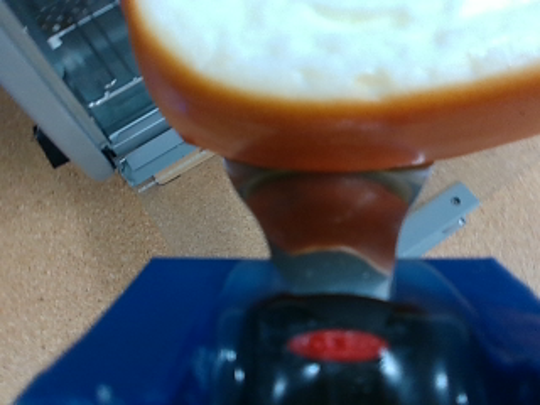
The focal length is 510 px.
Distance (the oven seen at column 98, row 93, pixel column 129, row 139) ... 4.9 cm
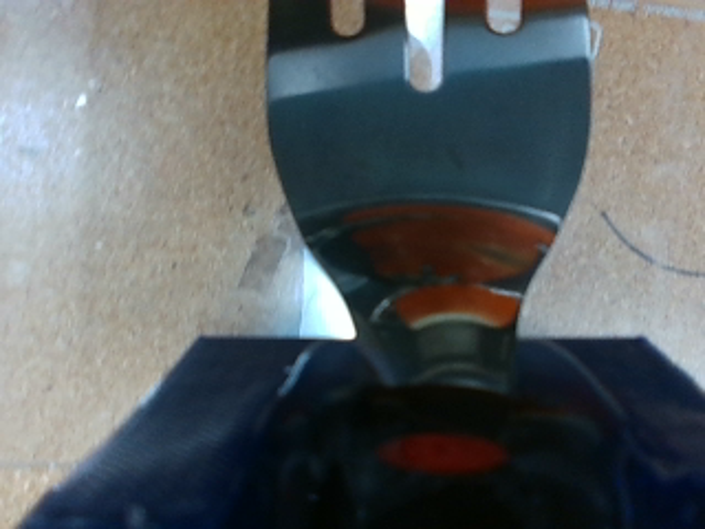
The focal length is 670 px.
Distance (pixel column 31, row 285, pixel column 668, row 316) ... 25.1 cm
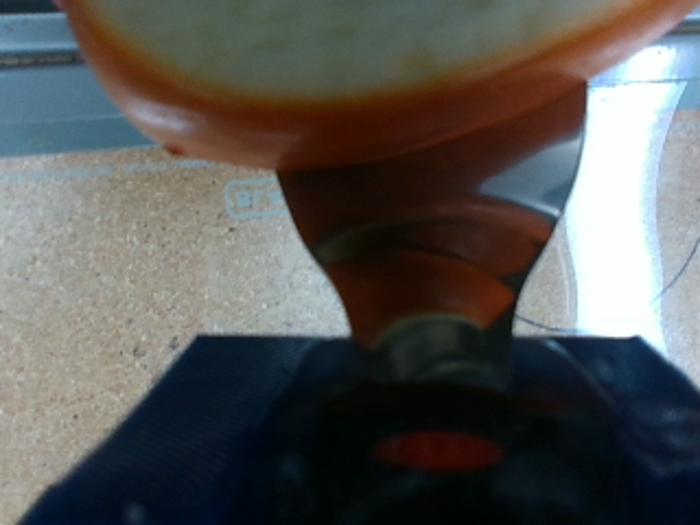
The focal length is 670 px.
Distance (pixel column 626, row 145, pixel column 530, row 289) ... 7.2 cm
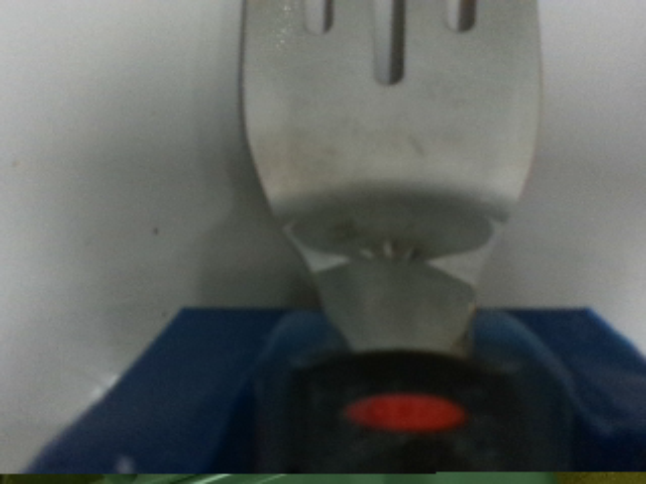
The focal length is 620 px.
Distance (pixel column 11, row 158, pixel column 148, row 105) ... 2.2 cm
